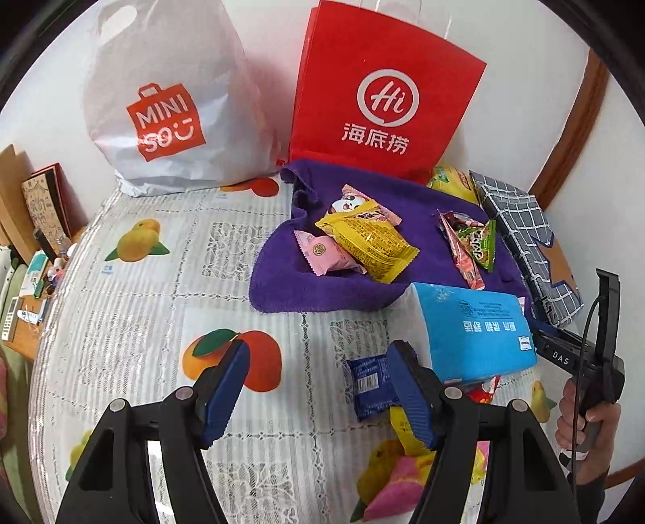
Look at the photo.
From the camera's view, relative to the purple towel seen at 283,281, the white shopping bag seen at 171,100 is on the left.
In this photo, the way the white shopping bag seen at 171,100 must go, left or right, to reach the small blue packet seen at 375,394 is right.
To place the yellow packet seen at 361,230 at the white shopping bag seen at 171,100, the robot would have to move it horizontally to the left in the image.
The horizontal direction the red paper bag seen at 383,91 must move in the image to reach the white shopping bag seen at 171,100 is left.
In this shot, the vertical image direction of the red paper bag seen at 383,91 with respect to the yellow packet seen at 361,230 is up.
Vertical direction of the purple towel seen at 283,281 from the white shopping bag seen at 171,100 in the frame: down
